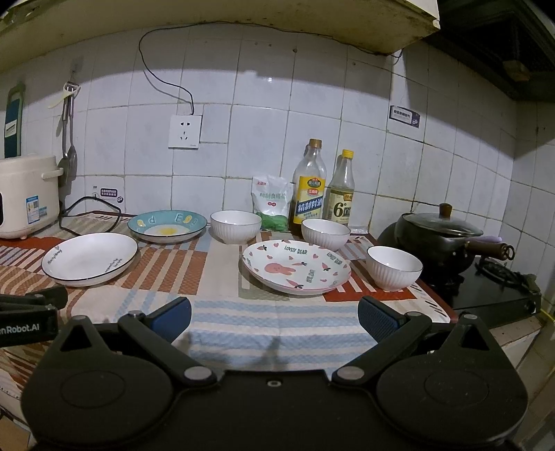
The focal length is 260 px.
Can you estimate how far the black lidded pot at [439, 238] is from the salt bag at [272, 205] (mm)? 443 millimeters
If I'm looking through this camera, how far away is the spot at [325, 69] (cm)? 60.1 centimeters
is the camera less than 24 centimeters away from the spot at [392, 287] nope
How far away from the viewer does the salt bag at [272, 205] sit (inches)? 27.3 inches
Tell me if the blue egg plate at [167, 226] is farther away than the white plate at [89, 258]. yep
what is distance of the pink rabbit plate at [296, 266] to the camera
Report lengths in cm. 50.7 centimeters
